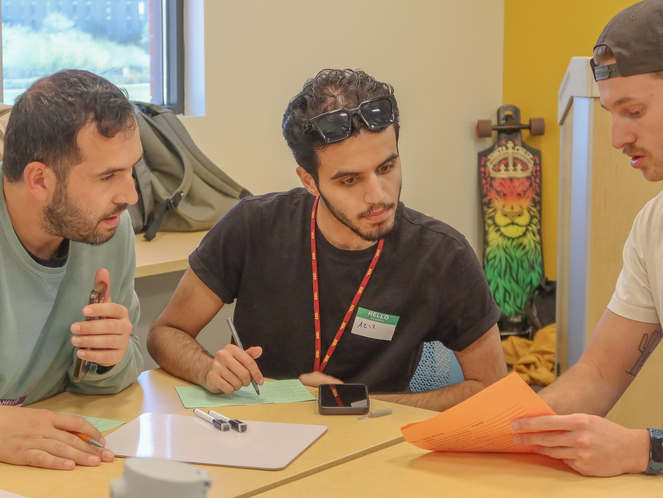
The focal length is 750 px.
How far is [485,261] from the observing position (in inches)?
182

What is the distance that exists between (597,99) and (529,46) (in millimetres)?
2720

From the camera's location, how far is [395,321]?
1775mm

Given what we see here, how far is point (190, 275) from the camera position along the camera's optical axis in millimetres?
1890

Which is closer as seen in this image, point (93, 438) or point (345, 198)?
point (93, 438)

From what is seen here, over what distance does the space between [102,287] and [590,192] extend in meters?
1.43

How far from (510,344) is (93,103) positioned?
134 inches

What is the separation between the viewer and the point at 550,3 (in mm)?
4511

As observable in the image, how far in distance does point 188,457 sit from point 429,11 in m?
3.73

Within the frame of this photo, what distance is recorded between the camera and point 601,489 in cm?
107

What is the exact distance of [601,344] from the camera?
153cm

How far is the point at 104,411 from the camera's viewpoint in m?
1.38

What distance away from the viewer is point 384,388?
1803 mm

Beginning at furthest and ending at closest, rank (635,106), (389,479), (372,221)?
(372,221), (635,106), (389,479)

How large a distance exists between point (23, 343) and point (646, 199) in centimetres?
172

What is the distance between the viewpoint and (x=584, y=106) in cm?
222

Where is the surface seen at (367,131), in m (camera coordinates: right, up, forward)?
(0.08, 0.27, 1.70)

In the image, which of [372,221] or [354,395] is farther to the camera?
[372,221]

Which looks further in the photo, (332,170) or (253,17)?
(253,17)

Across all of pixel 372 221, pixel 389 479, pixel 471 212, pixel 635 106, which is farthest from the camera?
pixel 471 212

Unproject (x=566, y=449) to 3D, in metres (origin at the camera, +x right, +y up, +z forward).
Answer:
(0.35, -0.30, 1.13)

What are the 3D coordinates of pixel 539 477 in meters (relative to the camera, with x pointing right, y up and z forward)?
(0.31, -0.34, 1.11)

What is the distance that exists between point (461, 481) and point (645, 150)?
2.42 ft
